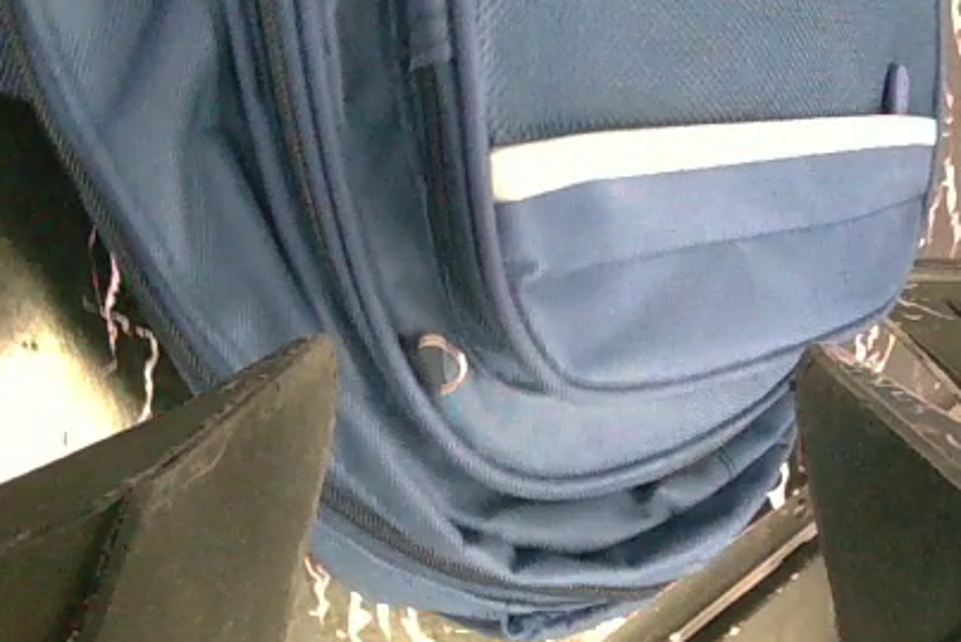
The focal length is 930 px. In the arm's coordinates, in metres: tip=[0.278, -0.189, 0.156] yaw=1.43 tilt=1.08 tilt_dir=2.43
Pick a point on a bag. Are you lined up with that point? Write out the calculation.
Bag: pixel (456, 20)
Going straight down, the gripper lands at: (352, 322)
Error right in the image ≈ 0.006 m
Error up in the image ≈ 0.059 m
Image right, in the arm's axes = (cos(yaw), sin(yaw)) = (cos(1.43), sin(1.43)) = (0.140, 0.990)
Image up, in the arm's axes = (-sin(yaw), cos(yaw)) = (-0.990, 0.140)
Move = error right × image right + error up × image up = 0.006 × (0.140, 0.990) + 0.059 × (-0.990, 0.140) = (-0.058, 0.014) m
Goal = tip + move = (0.278, -0.189) + (-0.058, 0.014) = (0.220, -0.175) m
Length of the move = √((-0.058)² + 0.014²) = 0.060 m
Lined up (within 0.02 m)? 0.060 ≥ 0.02, so no
